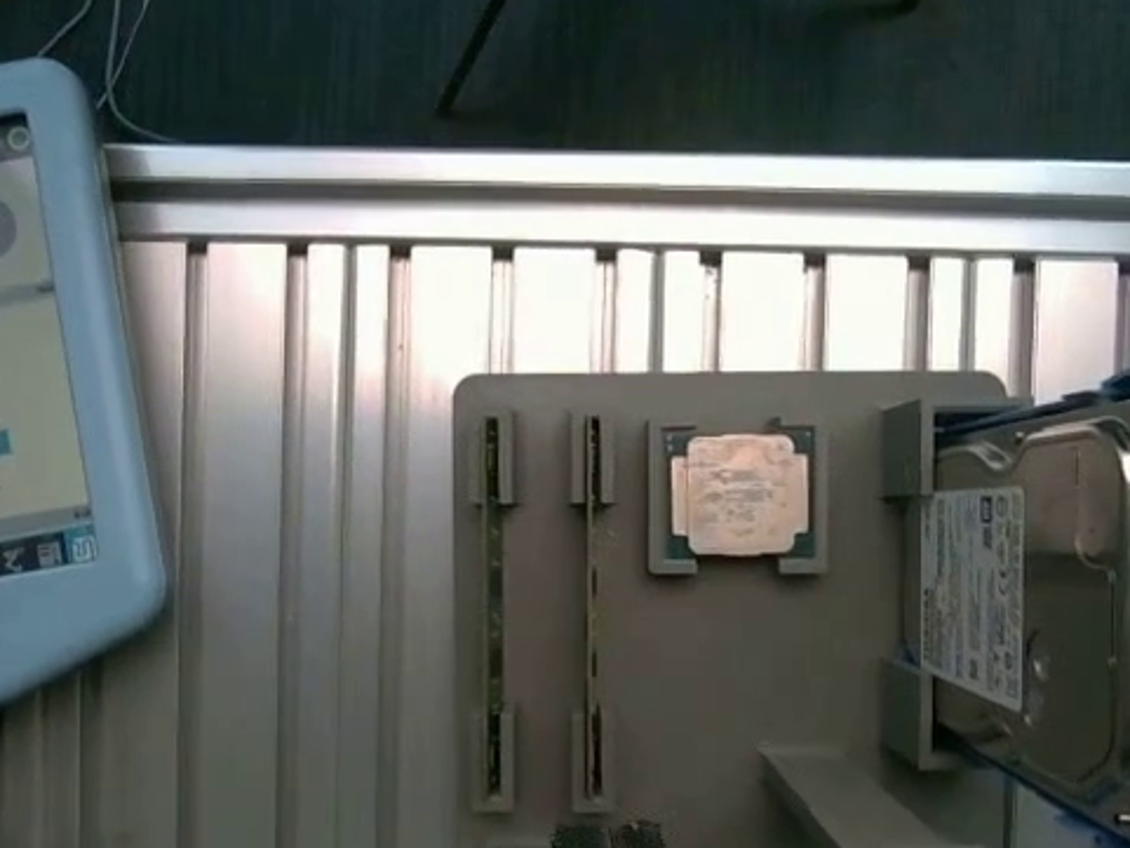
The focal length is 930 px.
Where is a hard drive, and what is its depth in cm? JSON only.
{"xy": [1081, 618], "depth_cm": 22.2}
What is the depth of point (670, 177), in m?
0.353
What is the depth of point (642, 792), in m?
0.350
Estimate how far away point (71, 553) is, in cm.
32.8
